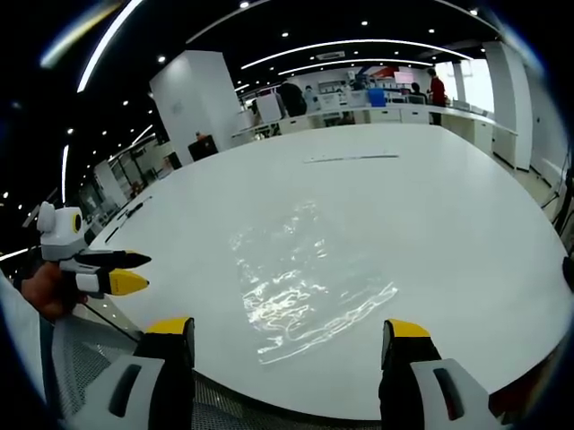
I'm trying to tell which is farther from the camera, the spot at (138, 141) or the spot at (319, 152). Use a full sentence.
Between the spot at (319, 152) and the spot at (138, 141), the one that lies farther from the camera is the spot at (138, 141).
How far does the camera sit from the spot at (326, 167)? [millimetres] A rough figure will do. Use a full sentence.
The range from the camera to the spot at (326, 167) is 504 mm.
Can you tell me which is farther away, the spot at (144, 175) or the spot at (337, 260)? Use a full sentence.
Of the spot at (144, 175) and the spot at (337, 260), the one farther from the camera is the spot at (144, 175).
